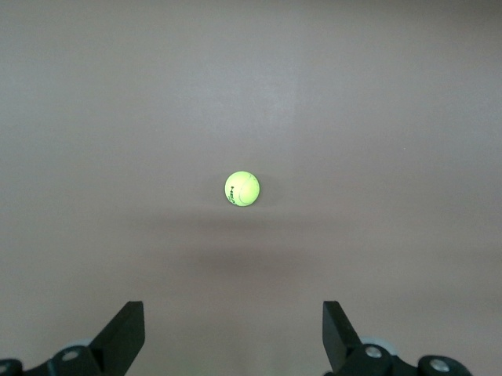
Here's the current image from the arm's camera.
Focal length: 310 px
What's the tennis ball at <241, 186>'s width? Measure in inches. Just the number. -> 2.5
